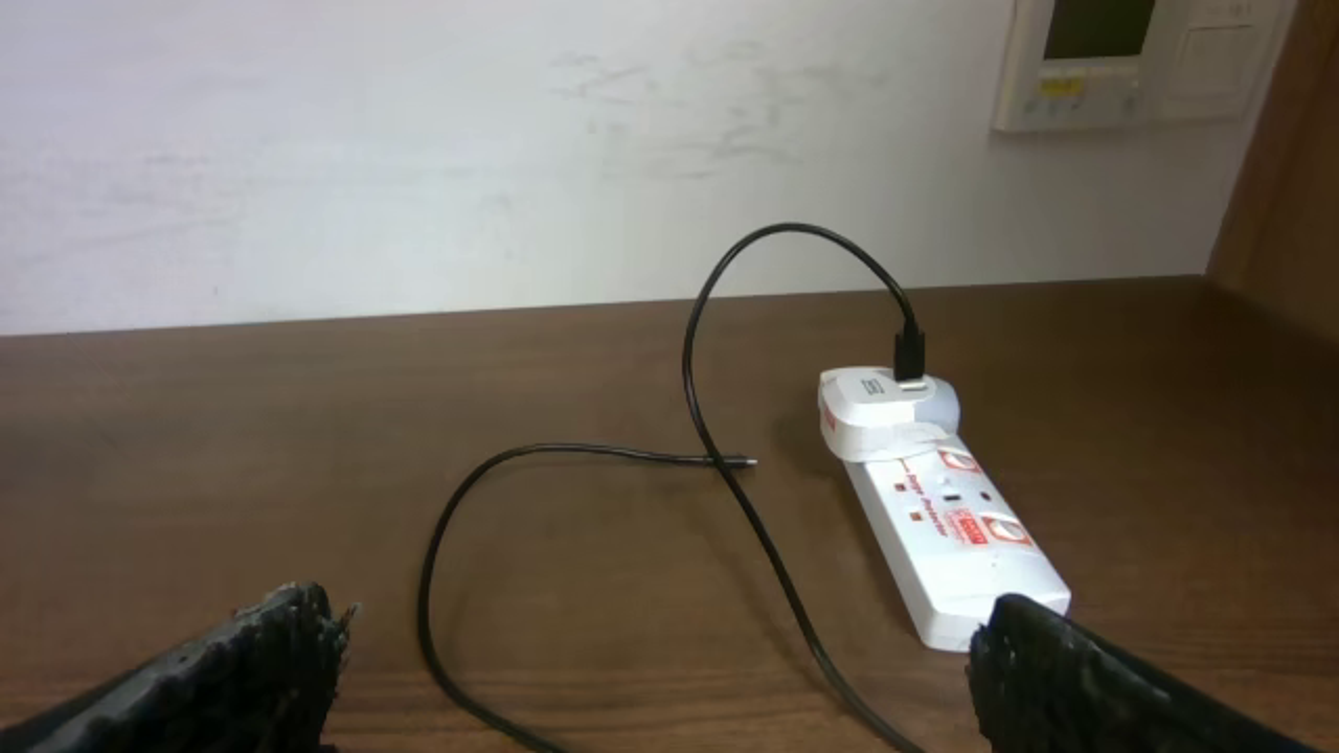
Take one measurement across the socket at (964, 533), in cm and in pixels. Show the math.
True size: about 6.7 cm
Endpoints: (890, 567), (1014, 511)
Size in the image = sqrt((1014 - 890)^2 + (567 - 511)^2) = 136 px
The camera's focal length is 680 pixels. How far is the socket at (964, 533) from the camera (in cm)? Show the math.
Distance from the camera = focal length * true size / size in the image = 680 * 6.7 / 136 = 33.5 cm
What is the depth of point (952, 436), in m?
0.371
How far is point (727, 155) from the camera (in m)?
0.566
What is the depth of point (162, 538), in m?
0.369
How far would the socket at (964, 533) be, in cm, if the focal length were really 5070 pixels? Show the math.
Distance from the camera = focal length * true size / size in the image = 5070 * 6.7 / 136 = 249.8 cm
